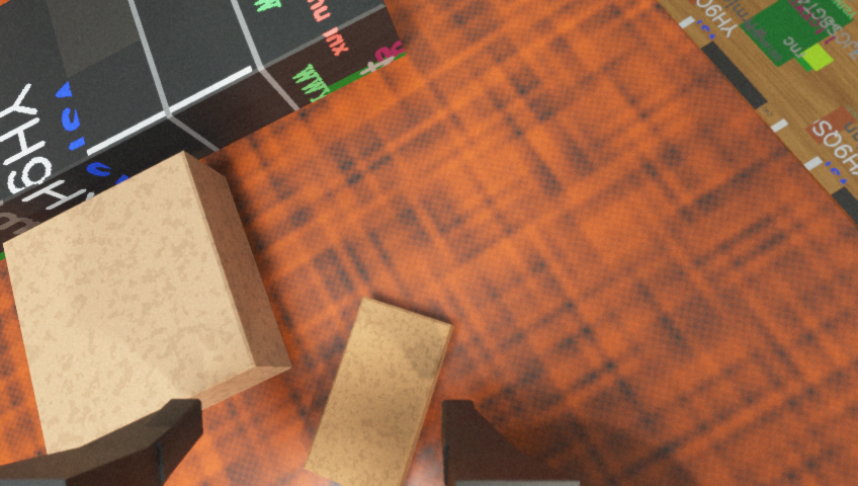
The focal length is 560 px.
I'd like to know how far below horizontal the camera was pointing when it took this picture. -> 73 degrees
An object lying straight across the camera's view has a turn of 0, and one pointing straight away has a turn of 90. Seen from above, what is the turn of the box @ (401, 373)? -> 71 degrees
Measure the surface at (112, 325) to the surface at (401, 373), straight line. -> 88 mm
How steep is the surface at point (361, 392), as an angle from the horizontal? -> 0 degrees
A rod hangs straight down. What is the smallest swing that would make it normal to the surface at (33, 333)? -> 0 degrees
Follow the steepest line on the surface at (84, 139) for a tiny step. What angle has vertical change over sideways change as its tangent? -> 0 degrees
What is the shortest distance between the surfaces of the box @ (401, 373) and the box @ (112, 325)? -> 17 mm
